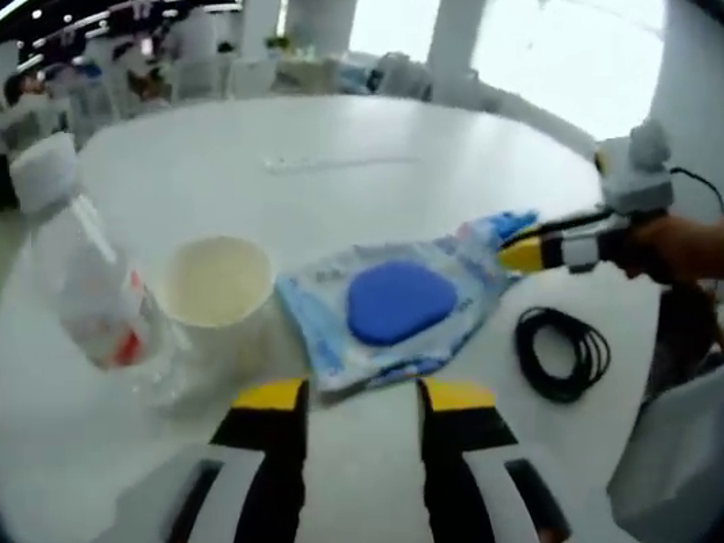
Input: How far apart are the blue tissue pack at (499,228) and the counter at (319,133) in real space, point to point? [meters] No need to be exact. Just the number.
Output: 0.43
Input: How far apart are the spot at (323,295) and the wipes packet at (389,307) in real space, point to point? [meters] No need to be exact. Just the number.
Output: 0.06
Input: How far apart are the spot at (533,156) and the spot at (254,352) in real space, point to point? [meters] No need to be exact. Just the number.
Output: 1.05
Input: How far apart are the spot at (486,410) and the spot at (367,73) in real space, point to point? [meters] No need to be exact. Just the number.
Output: 2.95
